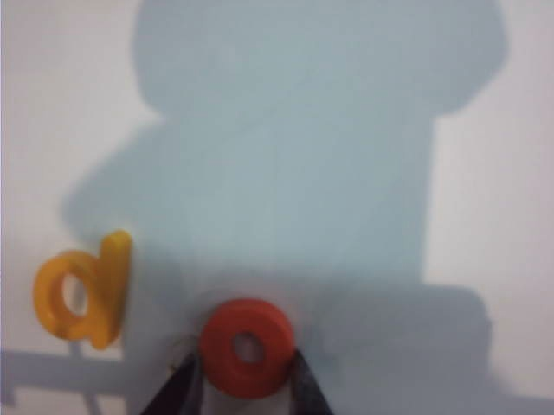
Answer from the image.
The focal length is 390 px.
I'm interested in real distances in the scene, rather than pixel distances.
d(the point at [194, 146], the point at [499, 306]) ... 8.2 centimeters.
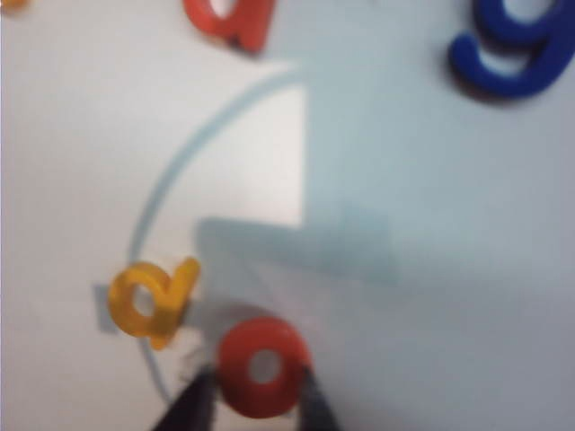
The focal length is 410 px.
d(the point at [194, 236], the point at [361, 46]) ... 6.6 centimeters.
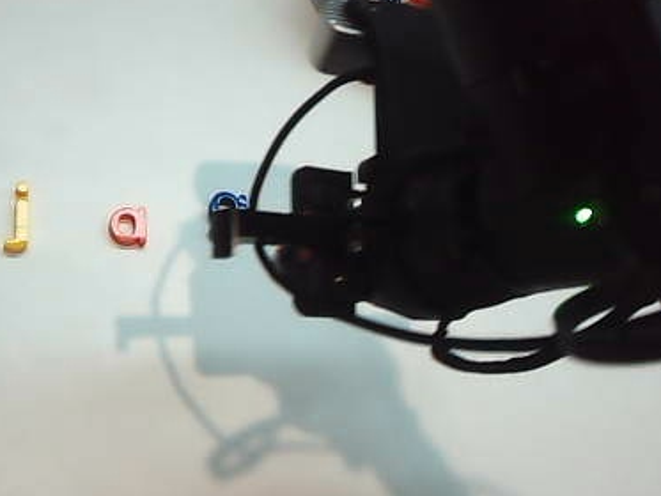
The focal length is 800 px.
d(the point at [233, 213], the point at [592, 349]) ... 12.7 centimeters.
